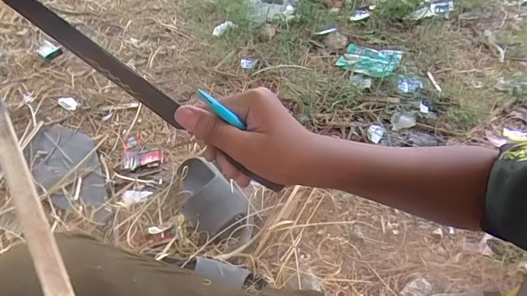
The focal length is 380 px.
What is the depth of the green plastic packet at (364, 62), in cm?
112.1
